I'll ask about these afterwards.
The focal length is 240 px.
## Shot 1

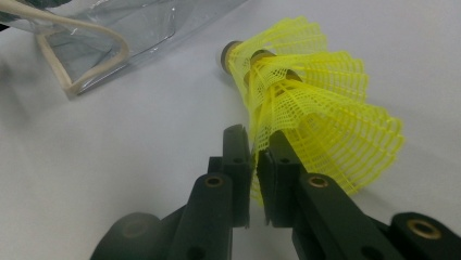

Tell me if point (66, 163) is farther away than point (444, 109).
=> yes
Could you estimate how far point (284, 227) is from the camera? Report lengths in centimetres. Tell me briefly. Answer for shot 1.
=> Close to 7.8 cm.
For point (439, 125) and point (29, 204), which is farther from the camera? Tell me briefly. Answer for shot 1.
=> Point (29, 204).
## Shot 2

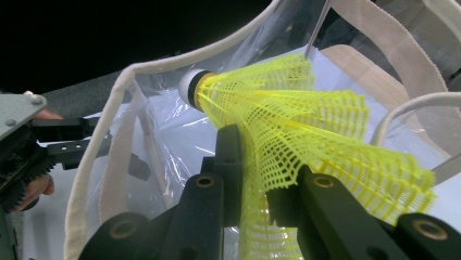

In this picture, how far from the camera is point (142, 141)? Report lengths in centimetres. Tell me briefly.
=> Approximately 32.1 cm.
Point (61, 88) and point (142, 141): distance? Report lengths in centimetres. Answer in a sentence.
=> I'd say 96.3 cm.
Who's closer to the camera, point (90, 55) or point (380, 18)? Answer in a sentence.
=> It looks like point (380, 18) is nearer.
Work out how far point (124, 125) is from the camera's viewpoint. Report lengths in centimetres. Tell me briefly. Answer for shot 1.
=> Roughly 18.4 cm.
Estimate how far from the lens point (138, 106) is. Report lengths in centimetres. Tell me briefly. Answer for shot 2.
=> 18.2 cm or so.
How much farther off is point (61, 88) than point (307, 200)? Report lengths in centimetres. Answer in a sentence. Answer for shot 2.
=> It's 96.3 cm farther away.
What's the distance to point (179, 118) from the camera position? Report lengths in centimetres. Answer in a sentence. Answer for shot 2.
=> The depth is 34.9 cm.
